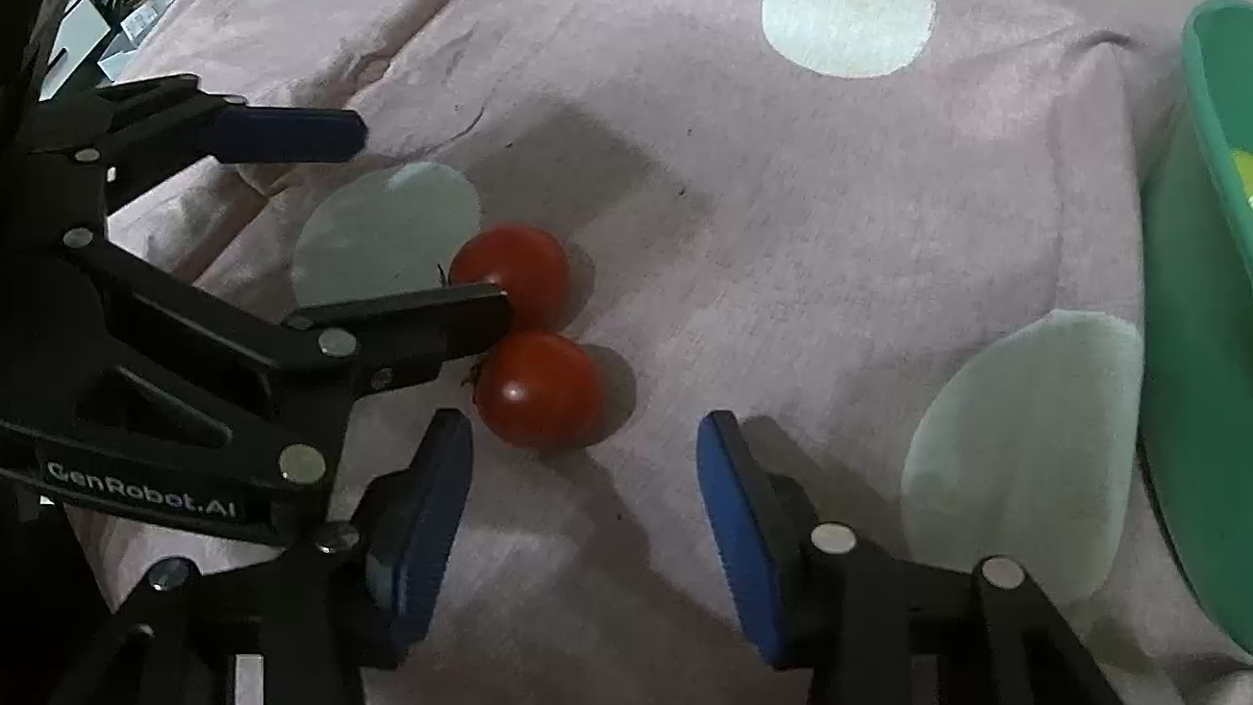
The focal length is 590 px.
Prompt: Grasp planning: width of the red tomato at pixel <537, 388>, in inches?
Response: 1.1 in or so.

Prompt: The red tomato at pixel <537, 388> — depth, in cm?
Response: 12.6 cm, roughly.

